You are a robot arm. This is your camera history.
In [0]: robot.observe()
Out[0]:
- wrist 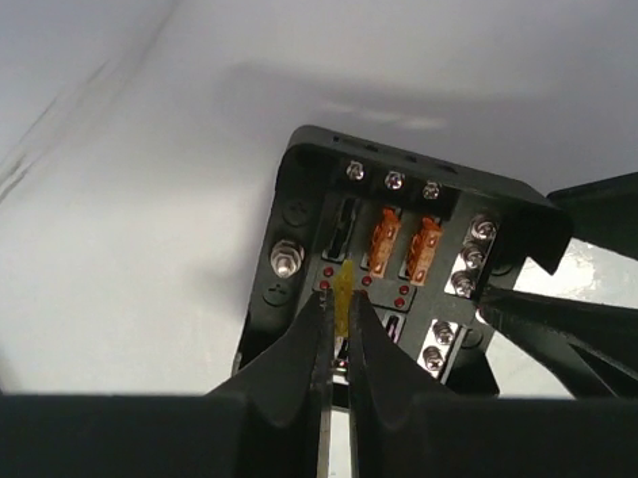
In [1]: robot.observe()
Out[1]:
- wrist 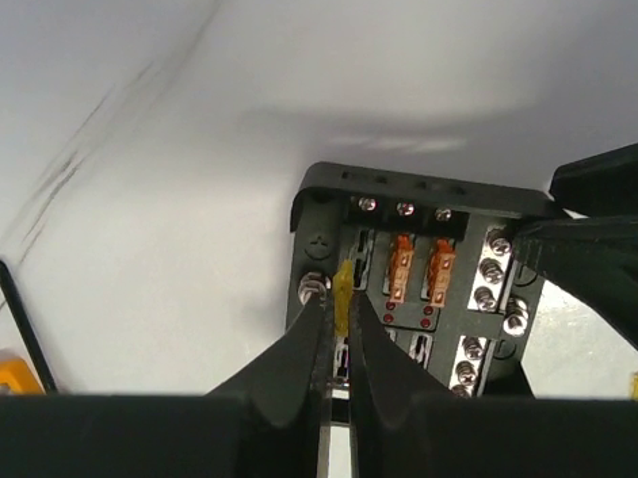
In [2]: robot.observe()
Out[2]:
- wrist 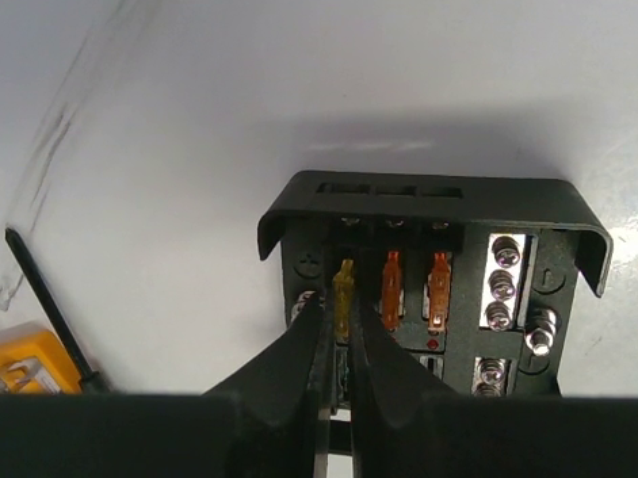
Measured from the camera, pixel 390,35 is 14.3 centimeters away.
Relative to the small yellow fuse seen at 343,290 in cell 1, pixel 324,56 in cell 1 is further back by 2.7 centimeters.
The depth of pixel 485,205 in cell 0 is 15.9 centimeters.
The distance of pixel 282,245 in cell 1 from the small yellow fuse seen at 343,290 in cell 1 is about 5.8 centimeters.
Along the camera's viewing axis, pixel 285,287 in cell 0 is 17.3 centimeters out.
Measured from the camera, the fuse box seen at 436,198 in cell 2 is 14.3 centimeters away.
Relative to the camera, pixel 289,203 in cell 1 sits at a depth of 19.1 centimeters.
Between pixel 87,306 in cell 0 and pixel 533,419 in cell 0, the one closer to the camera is pixel 533,419 in cell 0.
